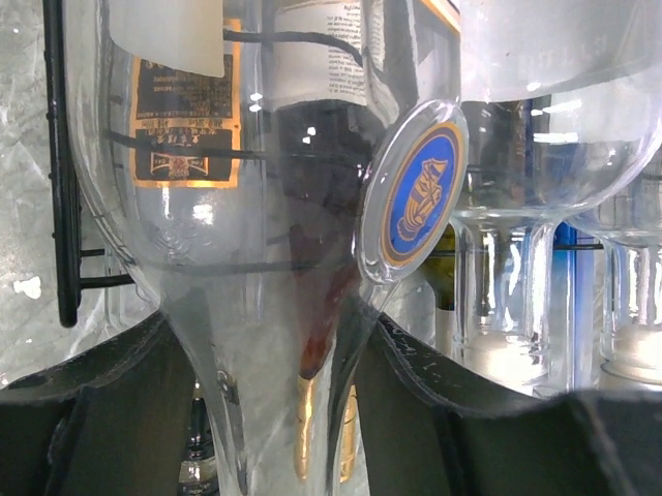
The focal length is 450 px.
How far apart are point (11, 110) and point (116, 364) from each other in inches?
7.38

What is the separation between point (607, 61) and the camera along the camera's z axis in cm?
13.4

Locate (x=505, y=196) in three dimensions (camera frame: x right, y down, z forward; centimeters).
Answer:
(5.3, -1.6, 14.1)

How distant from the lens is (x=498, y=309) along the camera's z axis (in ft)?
0.519

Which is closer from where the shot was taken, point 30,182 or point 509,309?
point 509,309

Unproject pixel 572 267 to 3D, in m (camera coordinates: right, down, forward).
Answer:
(0.161, 0.013, 0.310)

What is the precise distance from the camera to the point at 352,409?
264mm

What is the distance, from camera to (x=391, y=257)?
4.10 inches

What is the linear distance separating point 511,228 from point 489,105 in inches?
1.56

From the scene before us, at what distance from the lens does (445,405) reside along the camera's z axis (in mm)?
62

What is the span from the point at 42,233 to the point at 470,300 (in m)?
0.202

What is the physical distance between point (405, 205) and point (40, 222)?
0.644 feet

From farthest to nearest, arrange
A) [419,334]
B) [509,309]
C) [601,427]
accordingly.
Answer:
[419,334]
[509,309]
[601,427]

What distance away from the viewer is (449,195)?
109 mm

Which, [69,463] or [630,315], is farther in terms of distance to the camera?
[630,315]

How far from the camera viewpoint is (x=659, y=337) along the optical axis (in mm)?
201

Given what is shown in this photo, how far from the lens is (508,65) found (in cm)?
13.3
